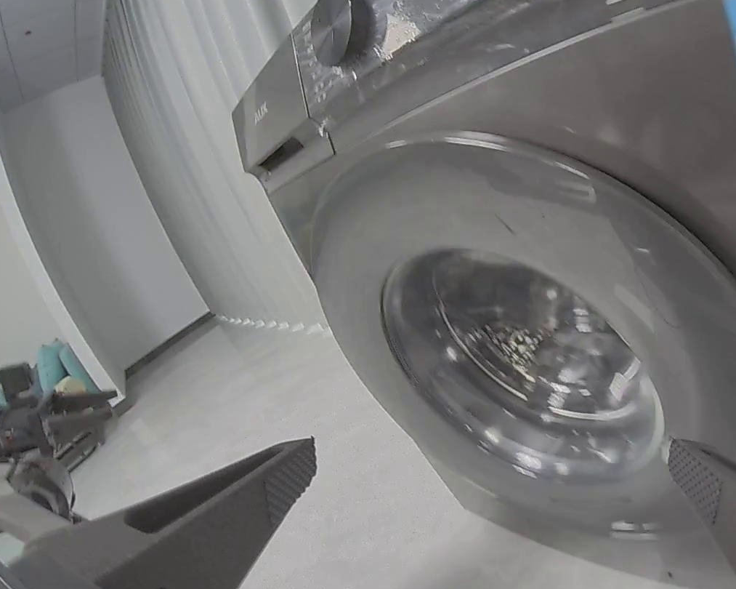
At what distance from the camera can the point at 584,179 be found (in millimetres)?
176

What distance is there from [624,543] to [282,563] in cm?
79.6

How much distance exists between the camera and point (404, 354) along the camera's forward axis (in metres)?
0.47

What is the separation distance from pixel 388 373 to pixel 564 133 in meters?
0.39

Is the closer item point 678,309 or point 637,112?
point 637,112

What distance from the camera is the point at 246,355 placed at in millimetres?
2441

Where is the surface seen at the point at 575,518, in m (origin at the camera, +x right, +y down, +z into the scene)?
(0.258, 0.316, 0.422)

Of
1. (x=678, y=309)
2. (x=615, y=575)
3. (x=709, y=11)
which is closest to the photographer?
(x=709, y=11)

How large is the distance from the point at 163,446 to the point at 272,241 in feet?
3.87

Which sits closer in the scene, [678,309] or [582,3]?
[582,3]

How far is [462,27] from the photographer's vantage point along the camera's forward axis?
17.3cm

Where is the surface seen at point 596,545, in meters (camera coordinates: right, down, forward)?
(0.303, 0.382, 0.430)

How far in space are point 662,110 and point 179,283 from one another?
4.22 meters

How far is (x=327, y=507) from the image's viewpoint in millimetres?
964

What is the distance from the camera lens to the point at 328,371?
1682 millimetres

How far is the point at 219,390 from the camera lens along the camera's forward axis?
2.17 meters

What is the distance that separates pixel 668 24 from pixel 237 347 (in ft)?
9.46

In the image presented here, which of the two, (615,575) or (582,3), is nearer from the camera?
(582,3)

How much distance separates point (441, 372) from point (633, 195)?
0.35 metres

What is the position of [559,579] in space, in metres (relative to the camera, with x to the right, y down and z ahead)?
(0.281, 0.494, 0.497)

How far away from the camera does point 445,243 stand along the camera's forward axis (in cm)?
29.7

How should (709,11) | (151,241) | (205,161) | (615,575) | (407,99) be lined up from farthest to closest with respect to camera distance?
(151,241), (205,161), (615,575), (407,99), (709,11)

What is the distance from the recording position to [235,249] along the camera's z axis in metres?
2.38
